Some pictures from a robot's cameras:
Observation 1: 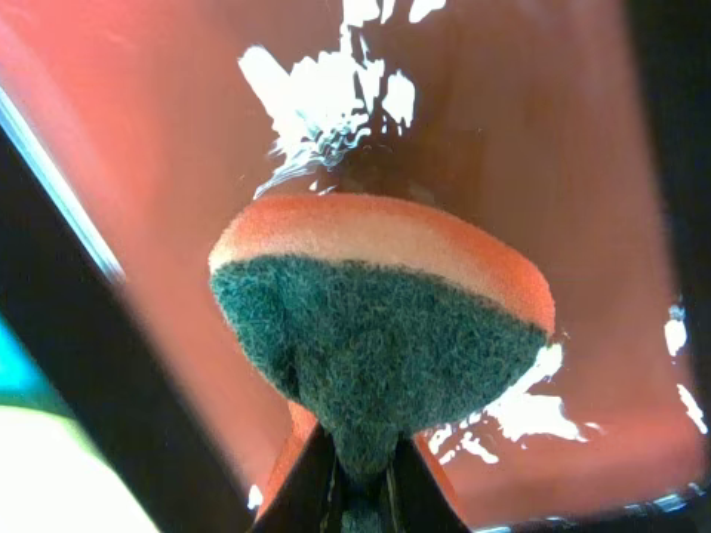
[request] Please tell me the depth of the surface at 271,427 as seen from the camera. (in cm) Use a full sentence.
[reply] The range from the camera to the surface at 271,427 is 17.2 cm.
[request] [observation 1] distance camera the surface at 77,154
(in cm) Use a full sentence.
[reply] The distance from the camera to the surface at 77,154 is 13.8 cm.
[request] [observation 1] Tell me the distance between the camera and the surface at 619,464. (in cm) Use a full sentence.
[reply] The range from the camera to the surface at 619,464 is 16.5 cm.
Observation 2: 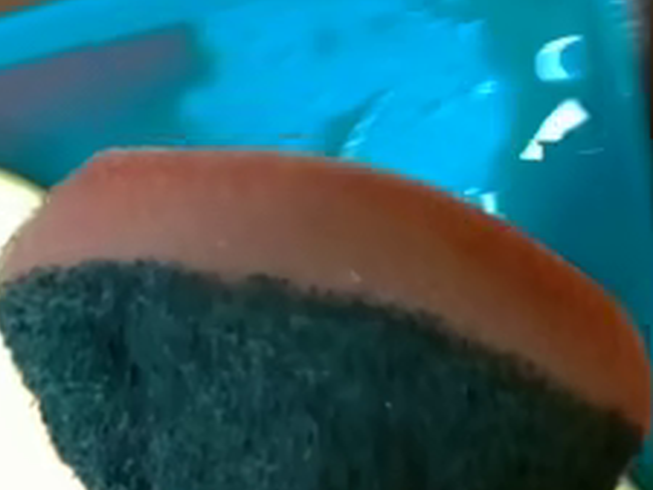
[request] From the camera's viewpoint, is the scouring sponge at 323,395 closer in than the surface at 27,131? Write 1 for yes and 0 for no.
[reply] 1
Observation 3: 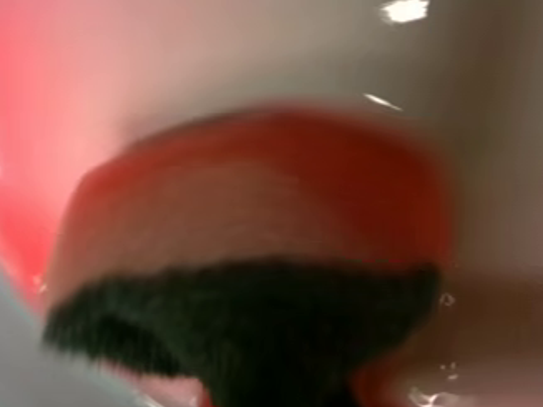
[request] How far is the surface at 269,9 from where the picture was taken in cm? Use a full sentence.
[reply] The estimated depth of the surface at 269,9 from the camera is 7.6 cm.
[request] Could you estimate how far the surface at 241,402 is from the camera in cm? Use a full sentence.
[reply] The picture puts the surface at 241,402 at a depth of 7.3 cm.
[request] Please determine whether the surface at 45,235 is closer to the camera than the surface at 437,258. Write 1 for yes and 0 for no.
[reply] 0
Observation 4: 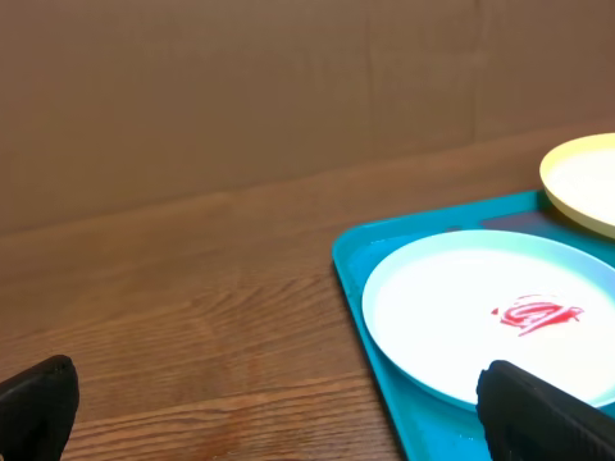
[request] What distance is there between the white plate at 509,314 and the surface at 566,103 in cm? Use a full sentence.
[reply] The segment joining the white plate at 509,314 and the surface at 566,103 has a length of 45.5 cm.
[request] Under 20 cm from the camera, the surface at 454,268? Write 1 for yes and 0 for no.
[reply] 0
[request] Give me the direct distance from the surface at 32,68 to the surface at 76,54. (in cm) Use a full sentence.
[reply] A straight line from the surface at 32,68 to the surface at 76,54 would be 6.0 cm long.
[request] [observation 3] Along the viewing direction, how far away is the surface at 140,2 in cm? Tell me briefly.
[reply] The surface at 140,2 is at a depth of 8.0 cm.
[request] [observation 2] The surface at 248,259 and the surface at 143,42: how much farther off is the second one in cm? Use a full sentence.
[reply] The extra depth of the surface at 143,42 over the surface at 248,259 is 27.6 cm.
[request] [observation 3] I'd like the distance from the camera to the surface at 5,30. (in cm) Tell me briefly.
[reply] The depth at the surface at 5,30 is 8.9 cm.
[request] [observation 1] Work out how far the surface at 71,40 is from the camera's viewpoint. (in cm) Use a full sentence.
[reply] The surface at 71,40 appears at a camera distance of 12.5 cm.
